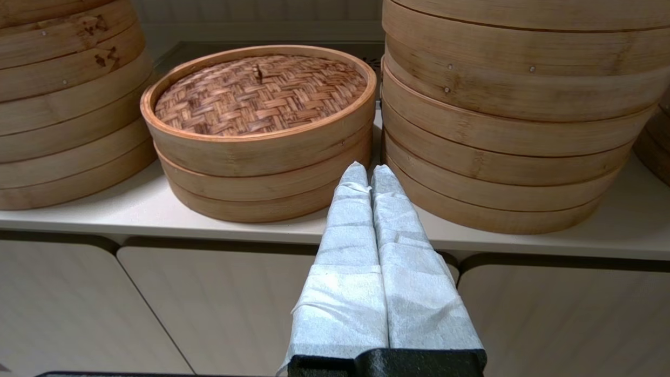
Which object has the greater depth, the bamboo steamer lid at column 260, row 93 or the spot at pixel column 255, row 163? The bamboo steamer lid at column 260, row 93.
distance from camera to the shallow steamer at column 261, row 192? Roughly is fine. 35 centimetres.
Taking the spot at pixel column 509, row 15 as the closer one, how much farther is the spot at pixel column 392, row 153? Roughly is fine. 16 centimetres.
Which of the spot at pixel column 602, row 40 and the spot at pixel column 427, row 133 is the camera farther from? The spot at pixel column 427, row 133.
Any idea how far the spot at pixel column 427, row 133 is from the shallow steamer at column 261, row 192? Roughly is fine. 17 centimetres.
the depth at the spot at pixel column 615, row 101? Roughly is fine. 26 centimetres.
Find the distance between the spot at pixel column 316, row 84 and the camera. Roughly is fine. 40 centimetres.
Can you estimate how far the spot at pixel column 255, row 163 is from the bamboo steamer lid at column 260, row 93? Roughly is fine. 10 centimetres.
